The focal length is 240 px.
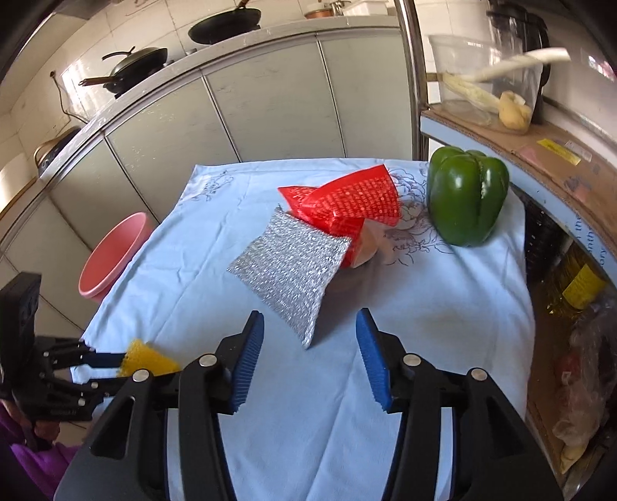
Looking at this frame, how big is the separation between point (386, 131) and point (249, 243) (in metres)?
0.878

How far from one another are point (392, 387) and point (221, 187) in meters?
0.372

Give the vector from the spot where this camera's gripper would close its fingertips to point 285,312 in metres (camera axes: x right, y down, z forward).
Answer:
(-0.021, 0.011, 0.058)

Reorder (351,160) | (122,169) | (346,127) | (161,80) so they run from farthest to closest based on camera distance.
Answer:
1. (346,127)
2. (122,169)
3. (161,80)
4. (351,160)

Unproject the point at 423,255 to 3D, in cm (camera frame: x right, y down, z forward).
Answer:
(10.3, 0.1, 19.7)

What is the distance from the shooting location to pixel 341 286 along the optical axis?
19.9 centimetres

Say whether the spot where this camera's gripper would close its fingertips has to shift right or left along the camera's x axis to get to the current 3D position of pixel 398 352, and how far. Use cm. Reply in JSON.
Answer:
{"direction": "right", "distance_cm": 3.4}

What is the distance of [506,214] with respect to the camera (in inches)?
7.48

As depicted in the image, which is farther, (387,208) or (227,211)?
(227,211)

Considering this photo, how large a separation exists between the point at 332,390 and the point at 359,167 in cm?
26.0

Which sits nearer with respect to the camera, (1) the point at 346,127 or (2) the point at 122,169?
(2) the point at 122,169

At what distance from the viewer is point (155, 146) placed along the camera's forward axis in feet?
1.990

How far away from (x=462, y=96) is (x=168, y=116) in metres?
0.795

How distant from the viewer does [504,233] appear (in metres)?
0.177

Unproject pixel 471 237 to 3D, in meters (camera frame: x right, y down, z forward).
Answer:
(0.143, -0.015, 0.175)

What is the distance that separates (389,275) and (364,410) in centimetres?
11.1

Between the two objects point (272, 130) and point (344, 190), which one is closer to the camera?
point (344, 190)

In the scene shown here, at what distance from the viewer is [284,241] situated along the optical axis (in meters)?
0.198

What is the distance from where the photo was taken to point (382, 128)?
0.854 metres

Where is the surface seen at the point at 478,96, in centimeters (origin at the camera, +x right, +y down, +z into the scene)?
(31.1, -29.1, 27.8)

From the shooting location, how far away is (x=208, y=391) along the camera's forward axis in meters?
0.062

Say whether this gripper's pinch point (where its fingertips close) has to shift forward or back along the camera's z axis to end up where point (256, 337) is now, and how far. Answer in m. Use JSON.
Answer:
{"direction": "back", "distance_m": 0.025}

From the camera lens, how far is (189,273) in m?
0.257

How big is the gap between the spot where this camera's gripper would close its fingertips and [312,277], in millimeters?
44

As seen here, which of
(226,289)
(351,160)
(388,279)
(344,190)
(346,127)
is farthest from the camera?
(346,127)

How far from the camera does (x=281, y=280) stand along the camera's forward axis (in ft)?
0.627

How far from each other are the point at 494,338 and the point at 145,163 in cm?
93.5
